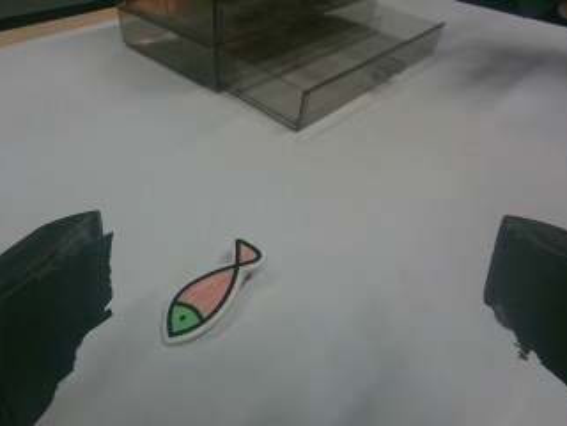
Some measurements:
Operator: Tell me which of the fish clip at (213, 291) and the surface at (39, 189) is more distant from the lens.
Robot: The surface at (39, 189) is more distant.
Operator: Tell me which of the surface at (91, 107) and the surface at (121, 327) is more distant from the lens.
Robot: The surface at (91, 107) is more distant.
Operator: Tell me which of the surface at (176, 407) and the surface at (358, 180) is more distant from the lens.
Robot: The surface at (358, 180) is more distant.
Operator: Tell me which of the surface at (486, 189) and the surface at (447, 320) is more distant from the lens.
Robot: The surface at (486, 189) is more distant.
